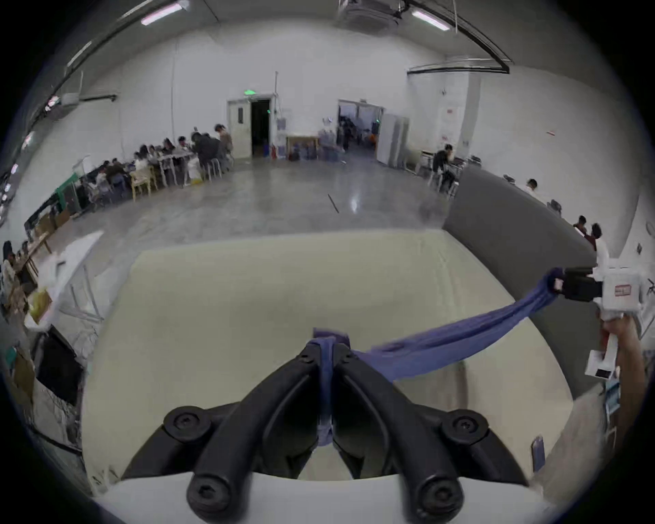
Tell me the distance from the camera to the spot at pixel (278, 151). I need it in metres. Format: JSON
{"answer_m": 5.50}
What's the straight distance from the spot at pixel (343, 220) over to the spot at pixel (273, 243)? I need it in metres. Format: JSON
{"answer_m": 1.49}
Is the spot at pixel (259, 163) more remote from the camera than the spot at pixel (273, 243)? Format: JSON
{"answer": true}
